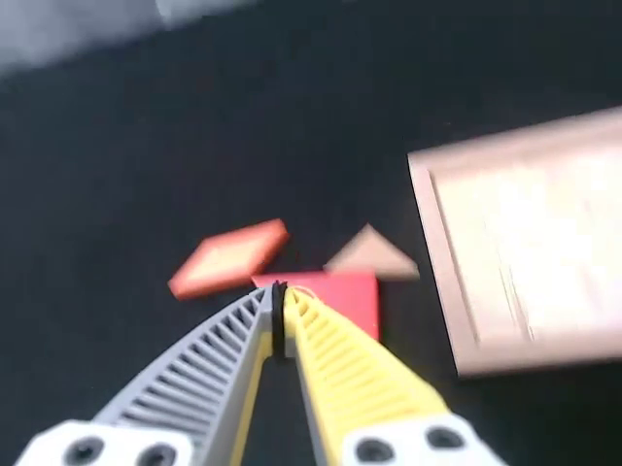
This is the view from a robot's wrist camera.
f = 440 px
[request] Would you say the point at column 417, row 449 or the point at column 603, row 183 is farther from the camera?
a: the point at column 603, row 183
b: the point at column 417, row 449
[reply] a
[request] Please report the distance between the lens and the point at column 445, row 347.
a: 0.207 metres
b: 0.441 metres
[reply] a
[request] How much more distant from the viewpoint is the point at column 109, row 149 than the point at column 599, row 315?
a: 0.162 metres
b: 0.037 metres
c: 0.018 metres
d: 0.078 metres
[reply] a
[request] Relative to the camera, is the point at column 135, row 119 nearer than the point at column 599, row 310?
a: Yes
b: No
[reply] b
